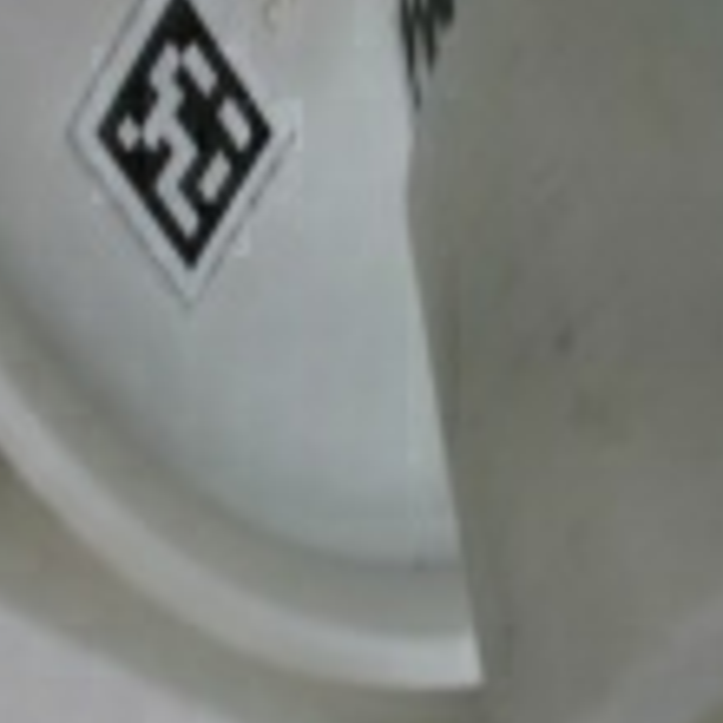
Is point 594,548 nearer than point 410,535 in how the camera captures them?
Yes

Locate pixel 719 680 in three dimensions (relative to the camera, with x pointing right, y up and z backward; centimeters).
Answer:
(2.4, -1.2, -7.0)

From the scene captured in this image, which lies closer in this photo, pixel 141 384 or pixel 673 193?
pixel 673 193

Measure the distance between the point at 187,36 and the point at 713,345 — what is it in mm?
114

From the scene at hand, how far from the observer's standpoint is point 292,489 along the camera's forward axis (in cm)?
19.1

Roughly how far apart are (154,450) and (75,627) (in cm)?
2.3

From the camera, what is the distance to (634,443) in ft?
0.234

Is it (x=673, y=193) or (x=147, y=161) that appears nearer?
(x=673, y=193)

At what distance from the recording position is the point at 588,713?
2.81 inches

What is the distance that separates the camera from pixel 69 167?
0.566 ft

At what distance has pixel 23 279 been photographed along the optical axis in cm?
17.5

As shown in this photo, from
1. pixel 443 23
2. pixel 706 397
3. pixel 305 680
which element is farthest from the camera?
pixel 305 680

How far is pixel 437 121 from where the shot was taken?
0.093m

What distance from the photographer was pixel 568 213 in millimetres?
79

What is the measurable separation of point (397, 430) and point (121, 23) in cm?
6.2

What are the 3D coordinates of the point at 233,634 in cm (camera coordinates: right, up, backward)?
(-2.2, -2.7, -18.3)

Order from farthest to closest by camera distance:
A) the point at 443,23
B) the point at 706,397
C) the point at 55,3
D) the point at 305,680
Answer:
the point at 305,680, the point at 55,3, the point at 443,23, the point at 706,397

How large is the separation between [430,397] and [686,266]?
0.116m

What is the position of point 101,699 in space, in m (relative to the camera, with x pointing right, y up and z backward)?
(-0.042, -0.031, -0.172)

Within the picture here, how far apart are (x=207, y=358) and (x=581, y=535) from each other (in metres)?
0.118

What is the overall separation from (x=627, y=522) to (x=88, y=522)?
0.123m

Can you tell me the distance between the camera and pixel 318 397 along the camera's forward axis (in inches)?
7.36

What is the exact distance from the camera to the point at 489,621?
82mm
